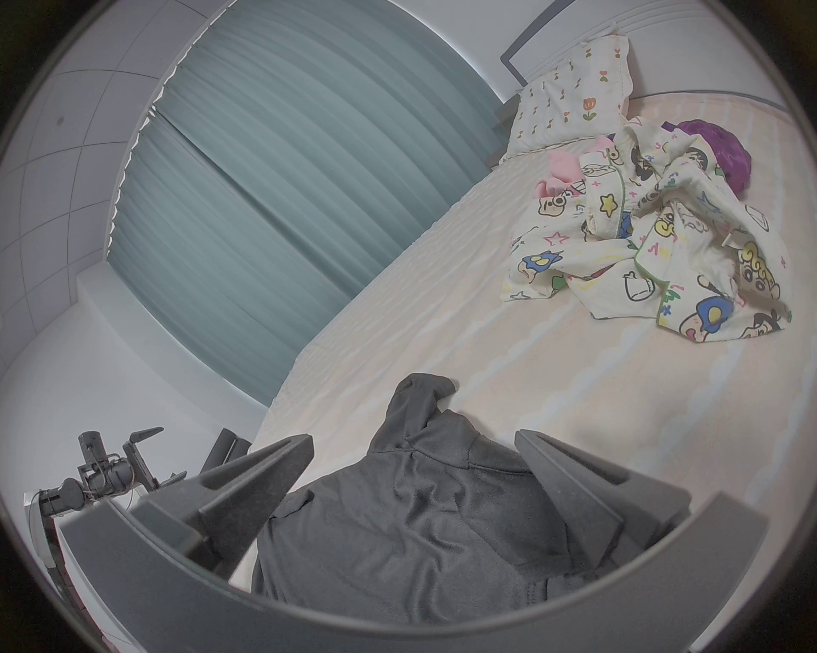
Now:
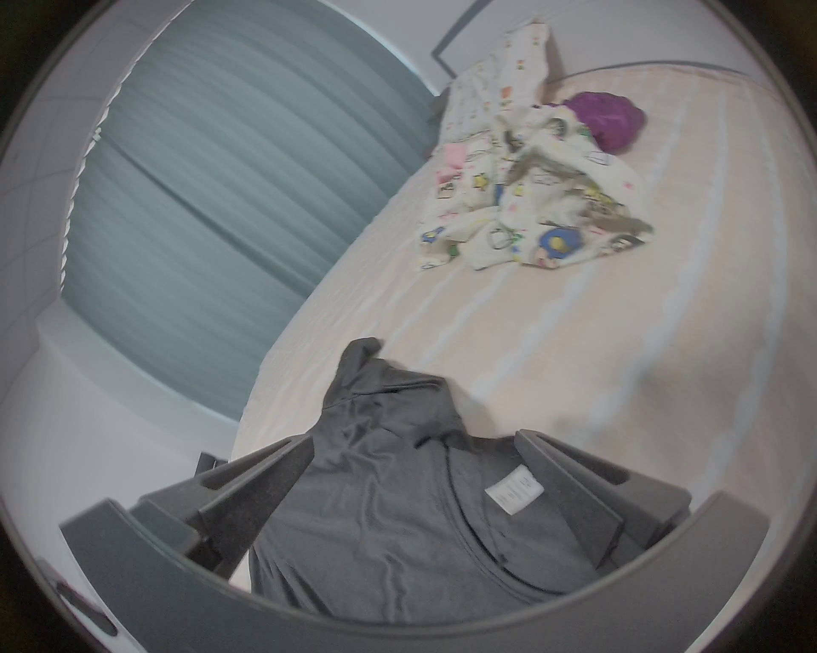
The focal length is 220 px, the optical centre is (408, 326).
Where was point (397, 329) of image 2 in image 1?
[478, 373]
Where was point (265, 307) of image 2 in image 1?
[309, 301]
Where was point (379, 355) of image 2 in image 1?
[452, 403]
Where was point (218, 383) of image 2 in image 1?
[252, 367]
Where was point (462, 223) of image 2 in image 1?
[585, 255]
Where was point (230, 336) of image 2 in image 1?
[271, 324]
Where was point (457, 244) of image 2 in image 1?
[570, 278]
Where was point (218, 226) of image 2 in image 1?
[272, 215]
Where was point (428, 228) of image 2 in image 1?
[530, 250]
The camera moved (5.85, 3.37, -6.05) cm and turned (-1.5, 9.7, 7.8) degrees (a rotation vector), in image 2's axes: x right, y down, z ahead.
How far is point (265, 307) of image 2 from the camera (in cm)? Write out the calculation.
Match in image 1: (309, 301)
Lens distortion: too large to triangulate
Depth ≈ 147.0 cm
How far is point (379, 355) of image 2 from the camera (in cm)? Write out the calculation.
Match in image 1: (452, 403)
Lens distortion: small
Without the rotation = (452, 403) rotated by (1.5, -9.7, -7.8) degrees = (423, 391)
Shift in x = 423 - 379 = 44 px
Pixels from centre = 423 - 408 = 15 px
Depth = (focal length × move right - pixels from centre × move ahead) / shift = (220 × 5.85 - 15 × (-6.05)) / 44 = (1287 - (-90.75)) / 44 = 1377.75 / 44 = 31.3 cm
